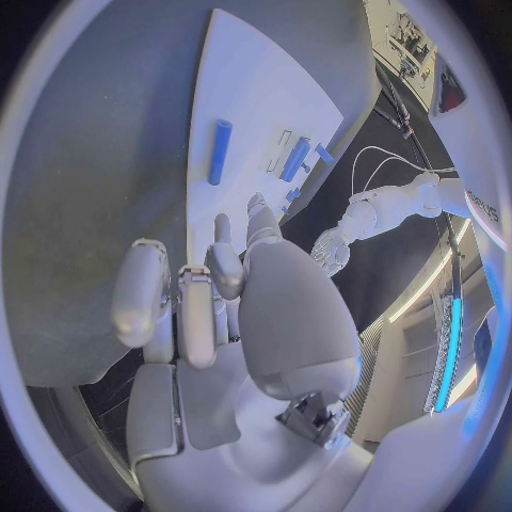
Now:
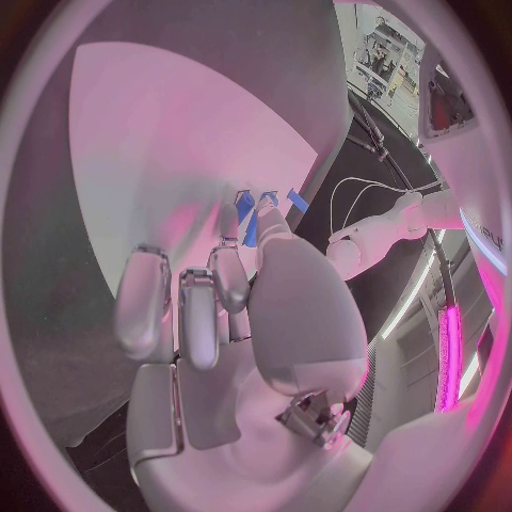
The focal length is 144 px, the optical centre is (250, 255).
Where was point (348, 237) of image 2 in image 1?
[367, 200]
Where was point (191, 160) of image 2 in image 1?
[263, 100]
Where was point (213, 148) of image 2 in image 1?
[276, 96]
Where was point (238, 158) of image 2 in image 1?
[288, 106]
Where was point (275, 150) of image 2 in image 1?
[311, 107]
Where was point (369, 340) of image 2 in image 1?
[377, 313]
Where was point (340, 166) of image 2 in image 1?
[365, 135]
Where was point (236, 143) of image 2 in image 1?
[288, 96]
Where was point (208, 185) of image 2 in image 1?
[268, 120]
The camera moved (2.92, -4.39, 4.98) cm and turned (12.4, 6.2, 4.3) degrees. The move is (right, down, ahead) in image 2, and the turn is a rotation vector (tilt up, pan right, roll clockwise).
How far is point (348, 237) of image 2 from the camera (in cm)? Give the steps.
Same point in image 1: (367, 200)
Lens distortion: too large to triangulate
Depth by eye ≈ 33.7 cm
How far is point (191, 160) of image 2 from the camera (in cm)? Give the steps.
Same point in image 1: (263, 100)
Lens distortion: too large to triangulate
Depth by eye ≈ 8.0 cm
